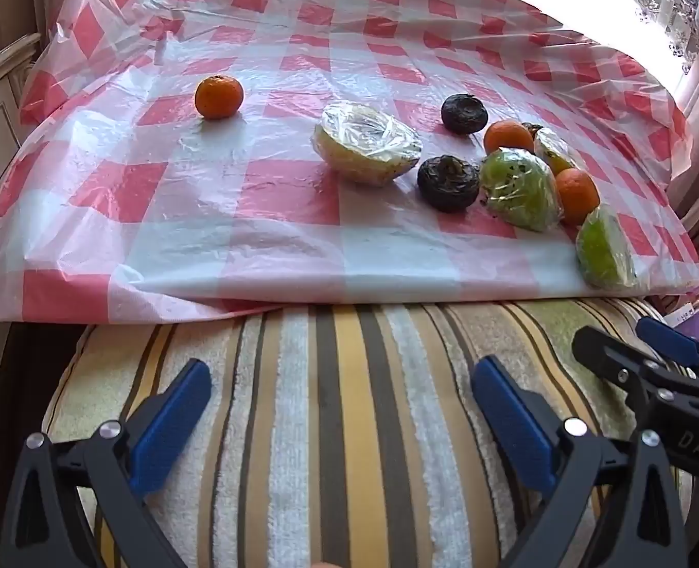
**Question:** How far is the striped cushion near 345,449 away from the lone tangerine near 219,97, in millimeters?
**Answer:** 230

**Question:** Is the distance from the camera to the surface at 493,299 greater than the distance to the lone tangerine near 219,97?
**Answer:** No.

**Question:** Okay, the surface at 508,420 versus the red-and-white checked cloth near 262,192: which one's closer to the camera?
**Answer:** surface at 508,420

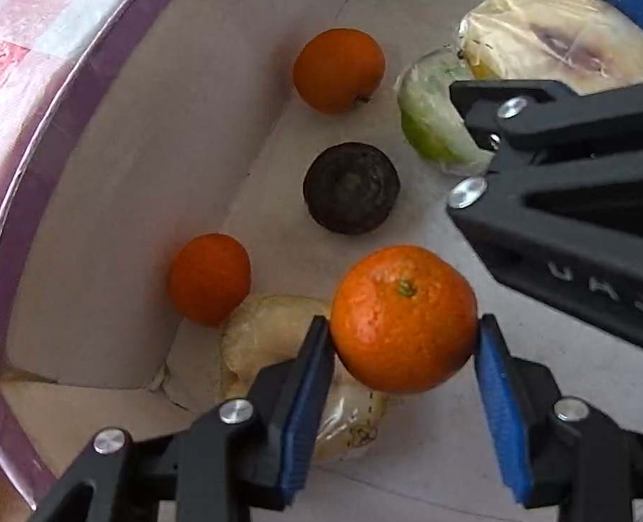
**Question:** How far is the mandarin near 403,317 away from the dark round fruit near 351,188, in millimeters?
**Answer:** 88

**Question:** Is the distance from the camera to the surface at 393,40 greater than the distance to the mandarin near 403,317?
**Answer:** Yes.

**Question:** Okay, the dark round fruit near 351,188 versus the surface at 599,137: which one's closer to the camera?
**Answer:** surface at 599,137

